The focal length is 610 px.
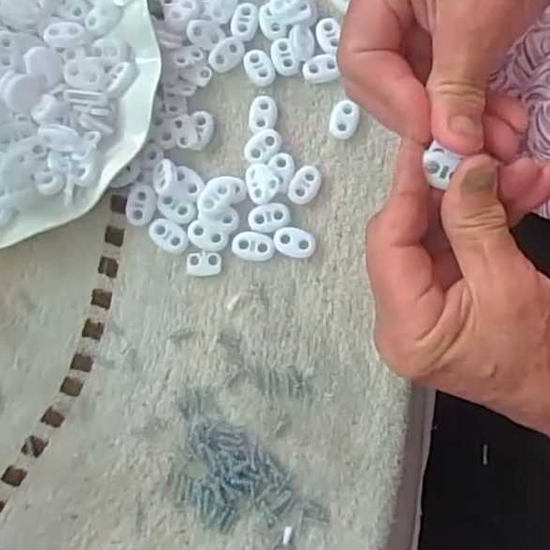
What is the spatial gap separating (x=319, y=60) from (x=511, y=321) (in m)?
0.183

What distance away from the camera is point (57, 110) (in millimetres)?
313

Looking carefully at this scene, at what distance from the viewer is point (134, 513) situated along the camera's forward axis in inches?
12.71

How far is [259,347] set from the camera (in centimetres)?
32.8

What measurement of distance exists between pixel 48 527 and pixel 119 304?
11.4 cm

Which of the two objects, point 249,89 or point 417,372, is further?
point 249,89

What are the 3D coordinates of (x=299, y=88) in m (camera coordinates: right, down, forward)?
(0.014, -0.107, 0.340)

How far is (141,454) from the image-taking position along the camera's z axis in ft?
1.069

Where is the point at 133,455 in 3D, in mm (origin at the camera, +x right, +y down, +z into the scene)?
(-72, 91, 326)

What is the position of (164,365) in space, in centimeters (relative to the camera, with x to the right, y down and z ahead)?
(-5.8, 4.6, 32.9)

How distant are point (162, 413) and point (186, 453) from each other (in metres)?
0.023

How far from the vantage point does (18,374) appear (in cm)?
33.0

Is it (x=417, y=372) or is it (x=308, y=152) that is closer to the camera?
(x=417, y=372)

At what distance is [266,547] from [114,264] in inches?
6.43

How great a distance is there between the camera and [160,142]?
0.335m

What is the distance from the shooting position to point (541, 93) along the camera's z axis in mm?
391

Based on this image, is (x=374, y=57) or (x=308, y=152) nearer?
(x=374, y=57)

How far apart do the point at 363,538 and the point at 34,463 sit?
0.171 metres

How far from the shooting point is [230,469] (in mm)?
319

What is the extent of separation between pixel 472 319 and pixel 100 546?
216 millimetres

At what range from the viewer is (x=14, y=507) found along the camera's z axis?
0.325m
